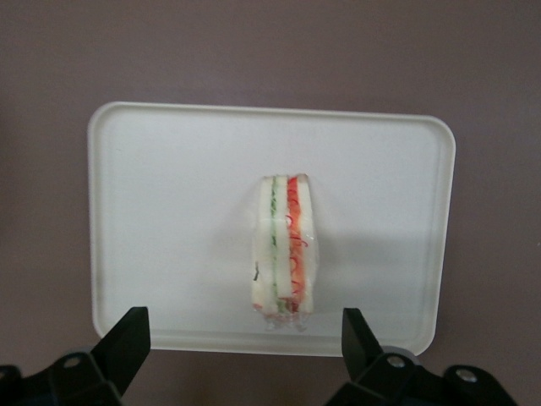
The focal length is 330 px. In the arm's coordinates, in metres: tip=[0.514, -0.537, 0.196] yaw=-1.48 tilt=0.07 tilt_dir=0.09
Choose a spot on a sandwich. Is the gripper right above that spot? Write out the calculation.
Sandwich: pixel (286, 249)
Where the gripper would land: (258, 251)
Offset right in the picture ≈ 0.025 m
Offset up in the picture ≈ 0.004 m
Picture right, in the arm's axes = (cos(yaw), sin(yaw)) = (cos(-1.48), sin(-1.48)) = (0.091, -0.996)
Picture up, in the arm's axes = (-sin(yaw), cos(yaw)) = (0.996, 0.091)
Move = offset right × picture right + offset up × picture up = 0.025 × (0.091, -0.996) + 0.004 × (0.996, 0.091) = (0.006, -0.025) m
Target = tip + move = (0.514, -0.537) + (0.006, -0.025) = (0.520, -0.562) m
Distance to move = √(0.006² + (-0.025)²) = 0.026 m
Lined up (within 0.02 m)? 0.026 ≥ 0.02, so no
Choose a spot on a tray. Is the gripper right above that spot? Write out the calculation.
Tray: pixel (170, 212)
Where the gripper would land: (258, 251)
Offset right in the picture ≈ -0.097 m
Offset up in the picture ≈ 0.030 m
Picture right, in the arm's axes = (cos(yaw), sin(yaw)) = (cos(-1.48), sin(-1.48)) = (0.091, -0.996)
Picture up, in the arm's axes = (-sin(yaw), cos(yaw)) = (0.996, 0.091)
Move = offset right × picture right + offset up × picture up = -0.097 × (0.091, -0.996) + 0.030 × (0.996, 0.091) = (0.021, 0.099) m
Target = tip + move = (0.514, -0.537) + (0.021, 0.099) = (0.535, -0.438) m
Distance to move = √(0.021² + 0.099²) = 0.101 m
Lined up (within 0.02 m)? 0.101 ≥ 0.02, so no
